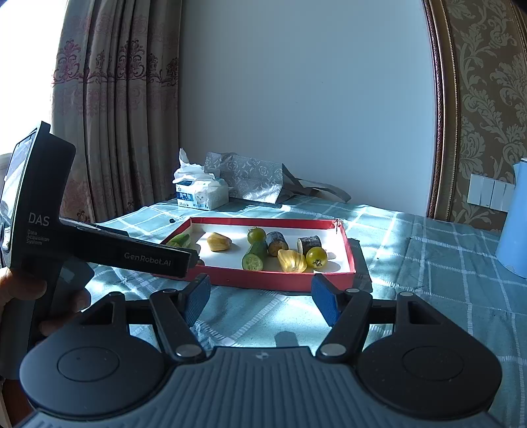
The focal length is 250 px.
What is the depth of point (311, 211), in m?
0.65
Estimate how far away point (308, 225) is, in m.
0.49
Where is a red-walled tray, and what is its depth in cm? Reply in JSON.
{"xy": [224, 269], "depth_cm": 33.2}
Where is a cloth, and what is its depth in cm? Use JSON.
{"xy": [443, 262], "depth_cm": 36.8}
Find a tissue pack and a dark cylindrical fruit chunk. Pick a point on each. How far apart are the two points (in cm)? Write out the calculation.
Tissue pack: pixel (196, 194), depth ≈ 66.7 cm
Dark cylindrical fruit chunk: pixel (304, 244), depth ≈ 40.1 cm
Offset in the image plane ≈ 27.4 cm
Depth offset = 66.7 - 40.1 = 26.6 cm
Distance = sqrt(offset in the image plane^2 + depth offset^2) = sqrt(27.4^2 + 26.6^2) = 38.2 cm
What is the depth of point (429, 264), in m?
0.37
